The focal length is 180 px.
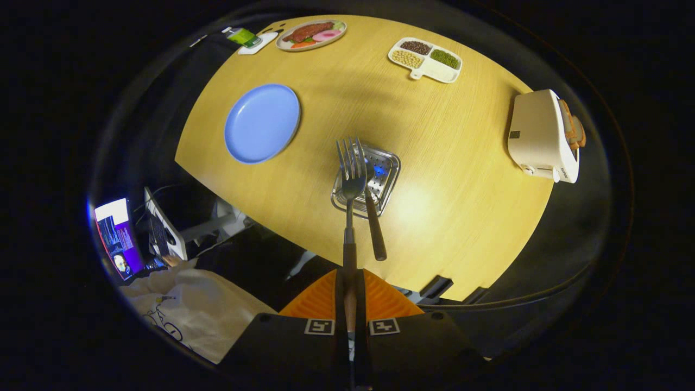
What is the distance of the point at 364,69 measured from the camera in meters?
0.265

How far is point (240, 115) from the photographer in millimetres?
306

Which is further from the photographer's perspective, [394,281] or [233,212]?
[233,212]

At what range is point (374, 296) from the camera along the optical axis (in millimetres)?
94

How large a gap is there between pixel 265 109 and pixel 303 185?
217mm

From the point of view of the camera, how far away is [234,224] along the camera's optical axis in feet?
4.067

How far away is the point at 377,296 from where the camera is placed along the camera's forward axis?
9.5 centimetres

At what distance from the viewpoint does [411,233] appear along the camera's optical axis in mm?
320

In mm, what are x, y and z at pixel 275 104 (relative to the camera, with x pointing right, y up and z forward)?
(-163, 238, 296)

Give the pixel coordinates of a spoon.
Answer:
(373, 217)

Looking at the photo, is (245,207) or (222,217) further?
(222,217)

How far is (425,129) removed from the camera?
0.278 meters

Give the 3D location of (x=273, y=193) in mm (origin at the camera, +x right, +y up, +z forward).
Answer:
(-165, 22, 349)

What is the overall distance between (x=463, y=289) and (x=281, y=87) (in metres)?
0.687

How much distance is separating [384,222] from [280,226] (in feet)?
0.722

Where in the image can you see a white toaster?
[543,137]

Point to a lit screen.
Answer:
(117, 236)

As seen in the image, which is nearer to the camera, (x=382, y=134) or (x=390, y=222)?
(x=382, y=134)

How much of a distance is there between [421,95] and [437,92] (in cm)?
4.2

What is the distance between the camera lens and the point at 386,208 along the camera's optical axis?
315 mm

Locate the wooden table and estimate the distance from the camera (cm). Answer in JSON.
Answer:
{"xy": [446, 217], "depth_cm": 30.5}

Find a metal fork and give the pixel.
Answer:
(351,168)

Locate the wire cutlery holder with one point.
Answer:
[387,179]
